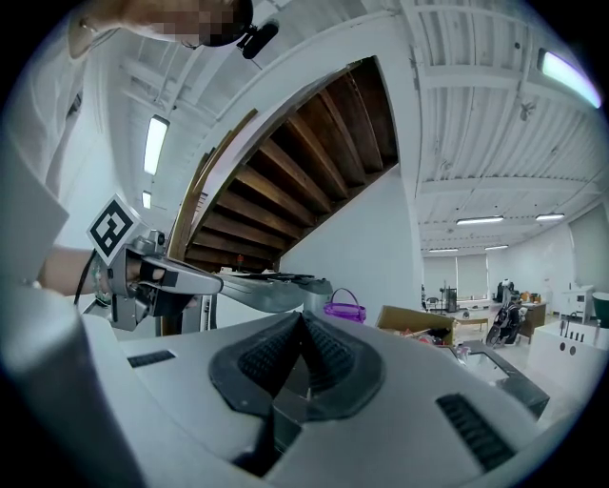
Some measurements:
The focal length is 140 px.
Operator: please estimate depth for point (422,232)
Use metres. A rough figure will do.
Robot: 3.6 m
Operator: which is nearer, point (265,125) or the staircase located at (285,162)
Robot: point (265,125)
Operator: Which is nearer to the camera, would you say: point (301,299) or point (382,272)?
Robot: point (301,299)
